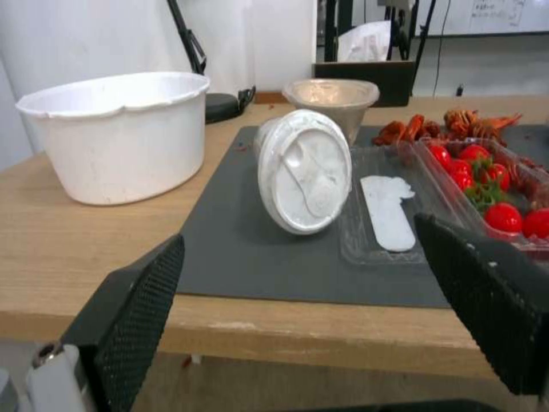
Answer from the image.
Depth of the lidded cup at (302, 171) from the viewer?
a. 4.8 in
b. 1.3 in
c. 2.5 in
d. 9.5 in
d
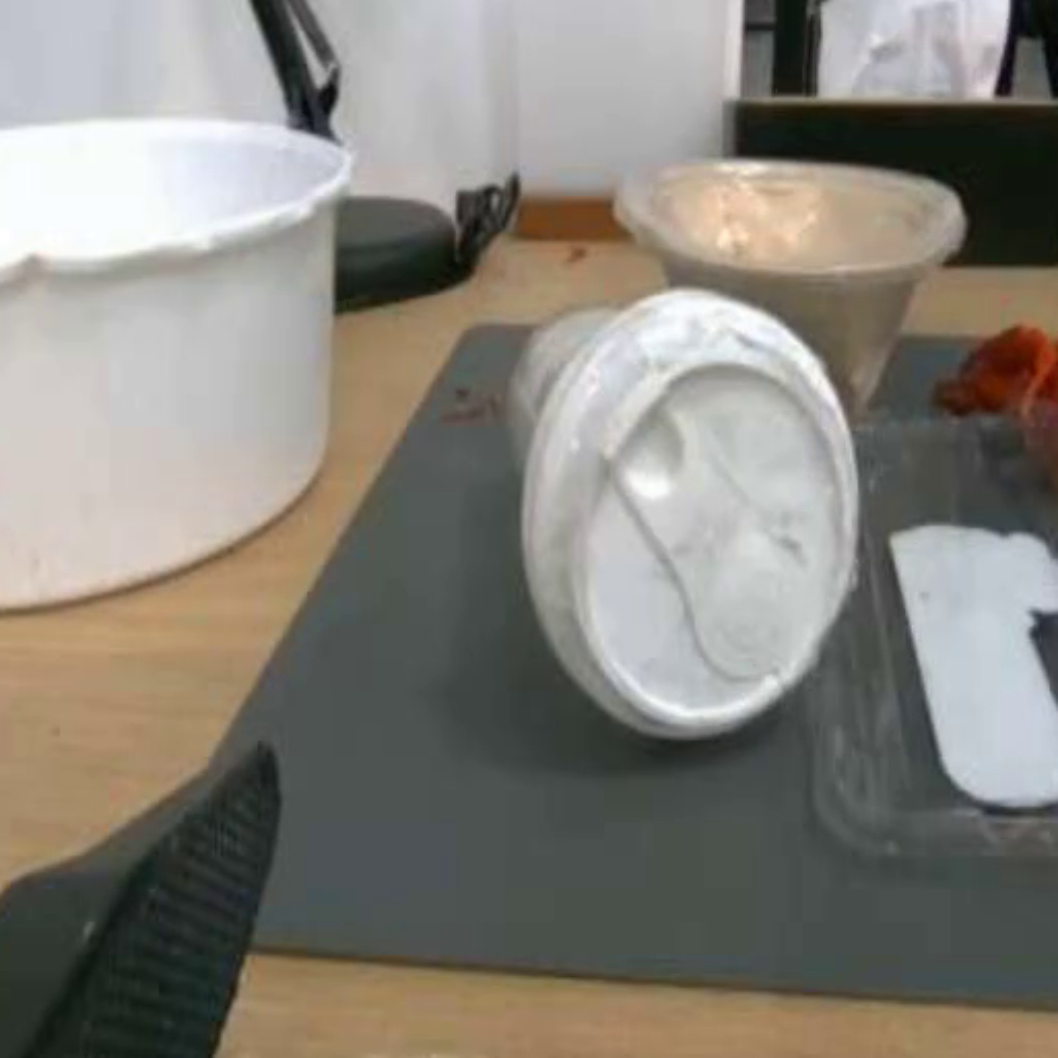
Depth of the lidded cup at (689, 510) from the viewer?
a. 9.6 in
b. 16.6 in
a
